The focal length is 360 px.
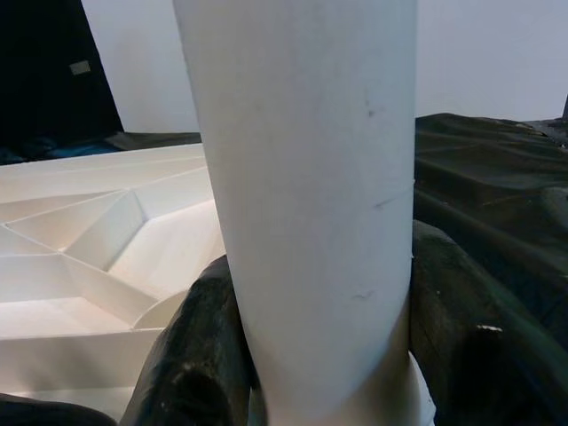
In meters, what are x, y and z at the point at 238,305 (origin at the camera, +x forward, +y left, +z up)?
(0.068, 0.009, -0.018)

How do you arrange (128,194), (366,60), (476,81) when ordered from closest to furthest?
1. (366,60)
2. (128,194)
3. (476,81)

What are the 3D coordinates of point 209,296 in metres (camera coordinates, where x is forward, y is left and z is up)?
(0.066, 0.013, -0.016)

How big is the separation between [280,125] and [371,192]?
0.055ft

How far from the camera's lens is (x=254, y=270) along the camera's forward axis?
0.197 ft

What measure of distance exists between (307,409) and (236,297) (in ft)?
0.083

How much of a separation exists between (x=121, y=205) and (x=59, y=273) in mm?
83

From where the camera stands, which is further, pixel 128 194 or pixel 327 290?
pixel 128 194

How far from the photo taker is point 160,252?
0.843 feet

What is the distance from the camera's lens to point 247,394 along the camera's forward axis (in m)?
0.067

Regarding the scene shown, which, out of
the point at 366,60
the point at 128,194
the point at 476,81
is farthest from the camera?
the point at 476,81

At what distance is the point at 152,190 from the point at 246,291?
0.267 m

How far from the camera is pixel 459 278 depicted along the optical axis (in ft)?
0.201

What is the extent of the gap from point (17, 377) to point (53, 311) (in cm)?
4.7

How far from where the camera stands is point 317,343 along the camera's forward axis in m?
0.061

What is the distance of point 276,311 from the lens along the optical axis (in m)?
0.061

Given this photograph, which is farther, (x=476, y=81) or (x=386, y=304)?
(x=476, y=81)

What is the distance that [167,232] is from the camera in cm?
28.2

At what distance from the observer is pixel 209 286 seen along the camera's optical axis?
6.8cm

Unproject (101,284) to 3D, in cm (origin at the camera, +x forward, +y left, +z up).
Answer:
(21.2, 10.7, -4.5)

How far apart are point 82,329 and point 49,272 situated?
5.1cm

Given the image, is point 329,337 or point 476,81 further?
point 476,81

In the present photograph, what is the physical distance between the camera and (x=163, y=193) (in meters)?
0.309
